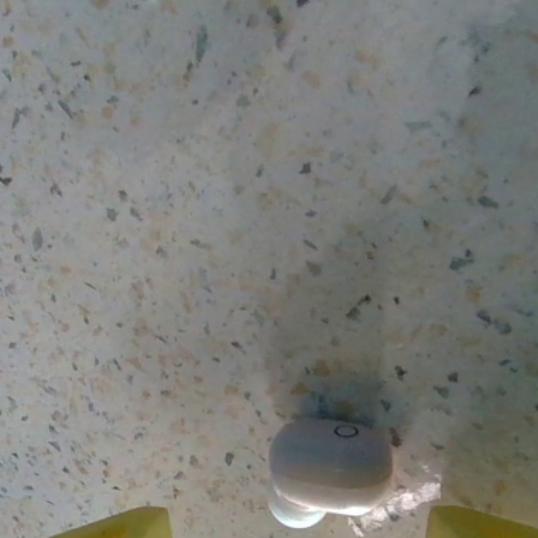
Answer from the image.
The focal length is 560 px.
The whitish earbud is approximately 21 mm in width.
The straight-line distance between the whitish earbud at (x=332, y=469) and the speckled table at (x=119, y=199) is 59 mm.
